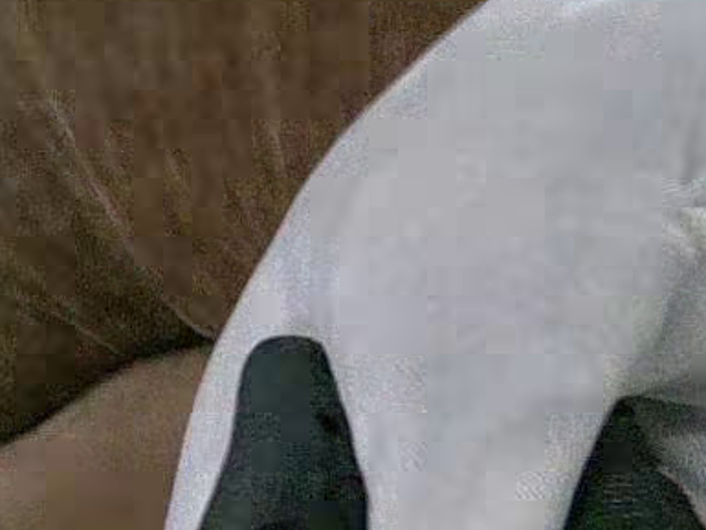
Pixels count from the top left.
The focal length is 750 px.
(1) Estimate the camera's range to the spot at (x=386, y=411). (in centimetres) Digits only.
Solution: 6.4
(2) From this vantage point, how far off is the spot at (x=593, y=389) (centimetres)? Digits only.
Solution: 6.3
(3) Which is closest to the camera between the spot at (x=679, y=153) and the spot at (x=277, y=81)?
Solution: spot at (x=679, y=153)
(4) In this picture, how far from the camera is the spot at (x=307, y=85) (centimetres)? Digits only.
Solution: 42.0
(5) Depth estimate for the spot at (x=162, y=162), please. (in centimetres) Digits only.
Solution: 51.0
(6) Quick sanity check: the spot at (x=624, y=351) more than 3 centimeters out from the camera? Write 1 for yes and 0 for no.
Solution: 1
